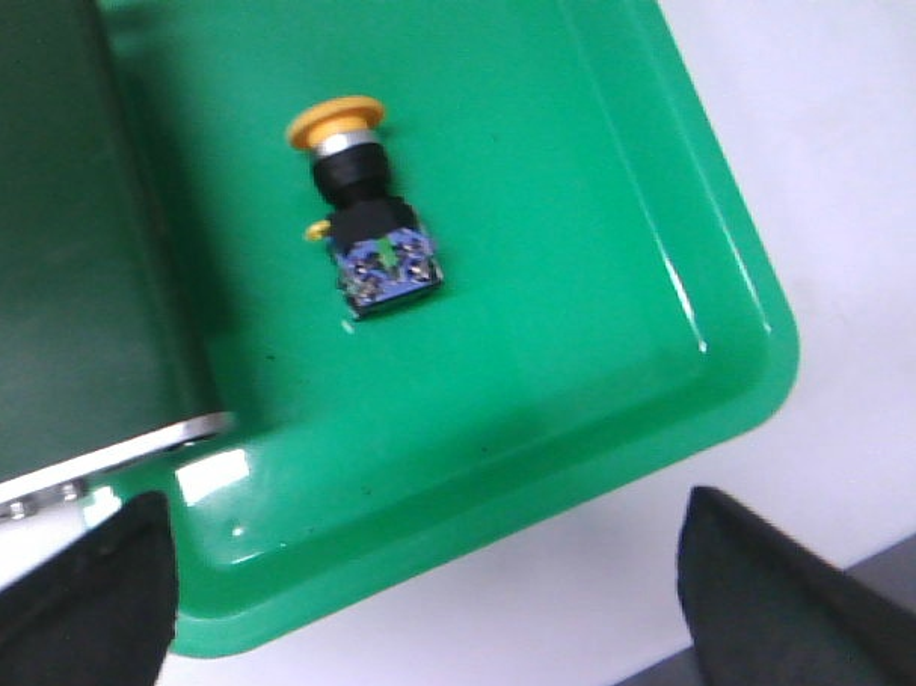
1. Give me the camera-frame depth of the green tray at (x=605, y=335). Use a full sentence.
The distance between the lens and the green tray at (x=605, y=335) is 309 millimetres.
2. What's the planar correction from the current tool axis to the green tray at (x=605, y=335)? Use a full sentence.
In the end effector's frame, pointing the fingers straight at the green tray at (x=605, y=335) calls for a shift of 69 millimetres to the right and 34 millimetres down.
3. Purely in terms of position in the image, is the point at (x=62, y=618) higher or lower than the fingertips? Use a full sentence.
The point at (x=62, y=618) is lower in the image.
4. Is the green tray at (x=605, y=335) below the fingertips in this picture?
No.
